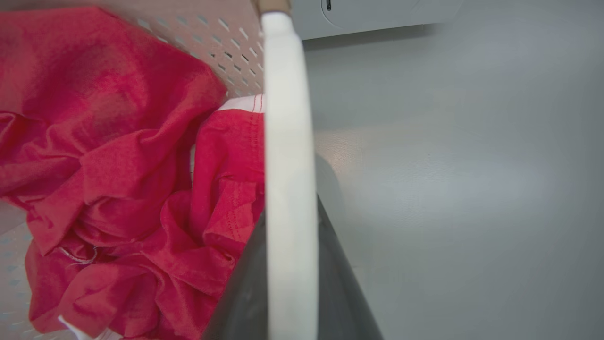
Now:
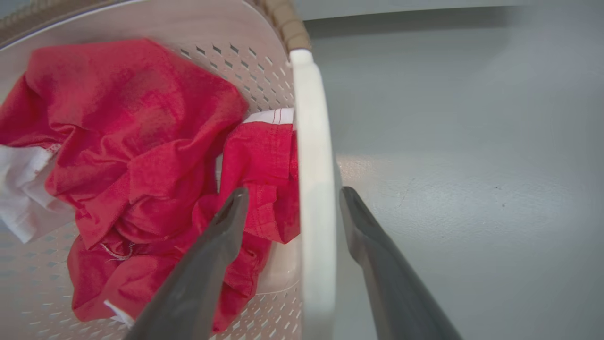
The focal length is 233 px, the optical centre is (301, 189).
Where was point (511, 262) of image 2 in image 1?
[528, 241]
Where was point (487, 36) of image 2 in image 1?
out of view
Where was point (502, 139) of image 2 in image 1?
[511, 102]
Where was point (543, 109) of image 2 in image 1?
[555, 65]
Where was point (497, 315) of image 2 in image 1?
[515, 301]
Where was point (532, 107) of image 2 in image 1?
[541, 63]
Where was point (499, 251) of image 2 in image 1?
[515, 229]
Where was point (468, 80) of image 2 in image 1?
[467, 39]
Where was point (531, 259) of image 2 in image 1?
[551, 235]
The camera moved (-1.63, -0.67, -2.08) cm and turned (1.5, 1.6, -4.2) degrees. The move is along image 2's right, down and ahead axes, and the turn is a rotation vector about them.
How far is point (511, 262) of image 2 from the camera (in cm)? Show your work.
Match in image 1: (528, 241)
Lens distortion: too large to triangulate
Depth by eye: about 20.0 cm
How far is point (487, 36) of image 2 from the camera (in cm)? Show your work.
Match in image 1: out of view, so can't triangulate
Depth by eye: about 21.7 cm
